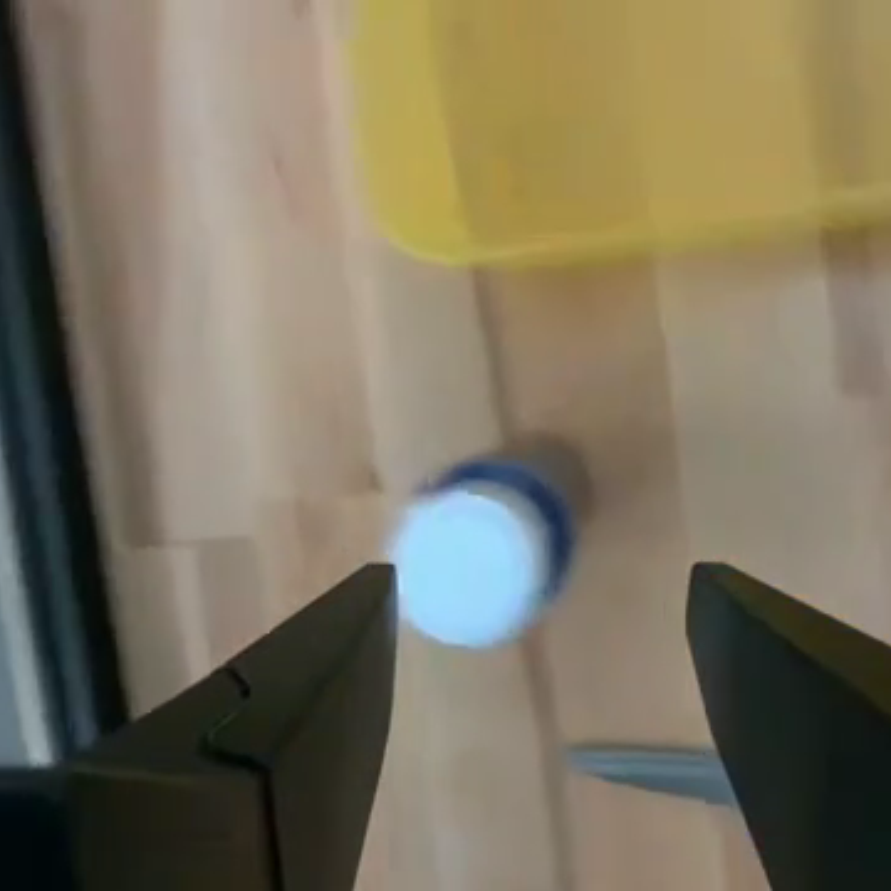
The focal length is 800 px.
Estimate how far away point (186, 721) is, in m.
0.063
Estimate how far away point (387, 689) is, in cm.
9.6
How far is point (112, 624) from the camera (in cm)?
26.3
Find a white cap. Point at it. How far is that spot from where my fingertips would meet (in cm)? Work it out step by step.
Where the fingertips would meet: pixel (549, 593), depth ≈ 11.0 cm
White cap: pixel (471, 553), depth ≈ 13.7 cm
Ahead = object depth − fingertip depth = 13.7 − 11.0 = 2.7 cm
Right of the fingertips ≈ -1.1 cm
Down from the fingertips ≈ -0.2 cm
Total distance = √(ahead² + right² + down²) = √(2.7² + (-1.1)² + (-0.2)²) = 2.9 cm
